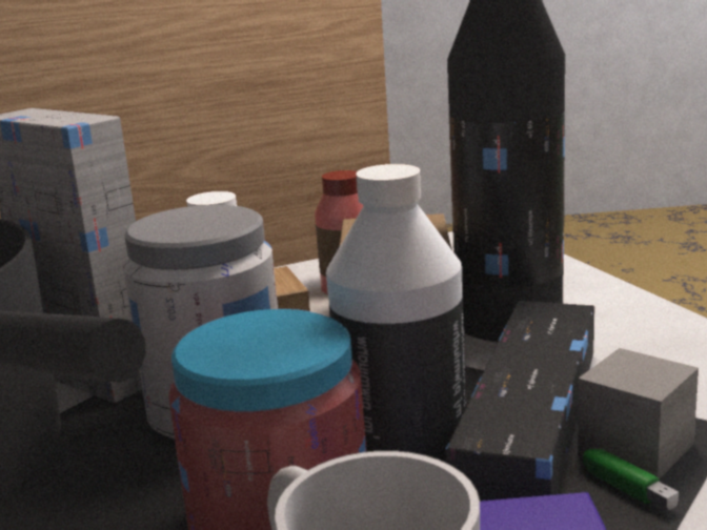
Prompt: Say the depth of the plug at column 629, row 478. Roughly is fine. Write numbers in words.
Response: forty-four centimetres

Prompt: How far is the box at column 68, row 213 located from the plug at column 629, row 478? Roughly is fine. Write numbers in words.
Response: thirty-four centimetres

Prompt: At what distance from the camera does the jar at column 260, row 409 appear? Roughly is fine. Write numbers in words.
Response: thirty-eight centimetres

